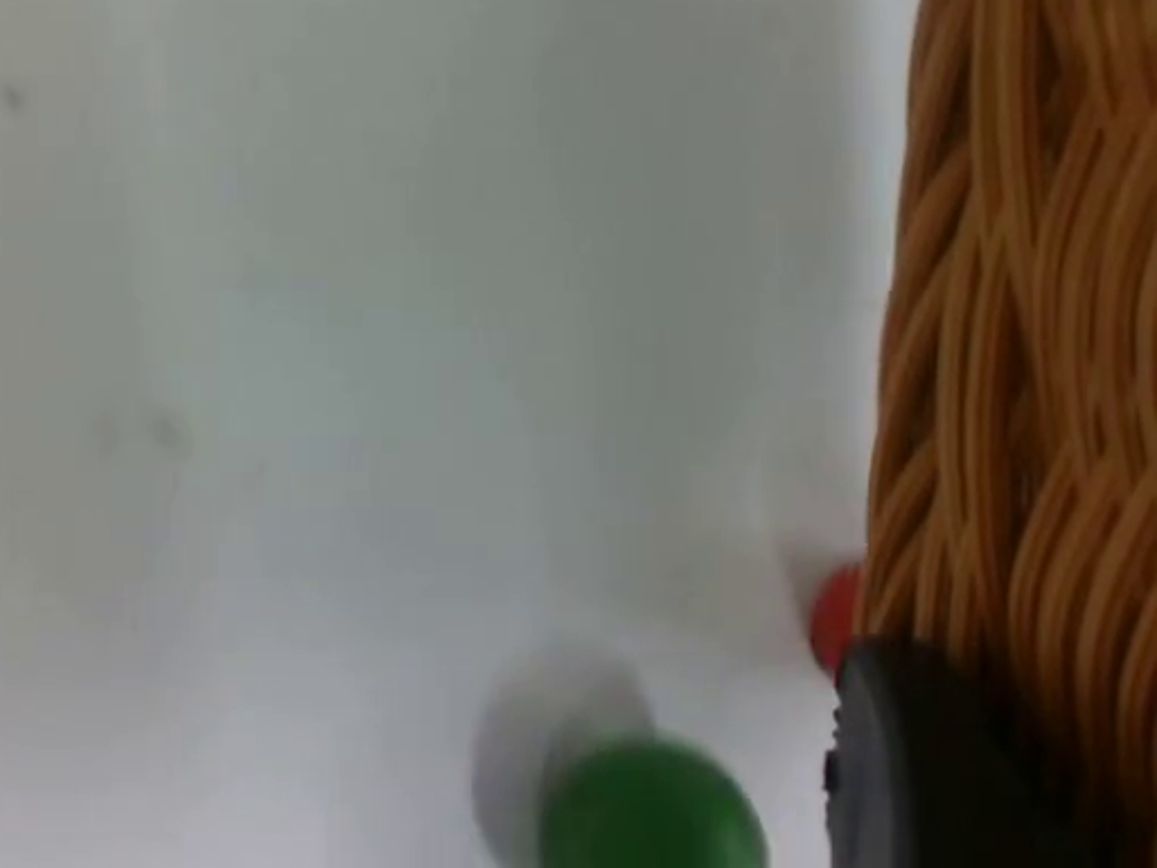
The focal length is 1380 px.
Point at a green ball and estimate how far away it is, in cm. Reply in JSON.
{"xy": [643, 801], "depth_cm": 25.9}
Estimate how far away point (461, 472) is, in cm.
26.8
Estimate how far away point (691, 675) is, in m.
0.30
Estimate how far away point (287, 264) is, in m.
0.25
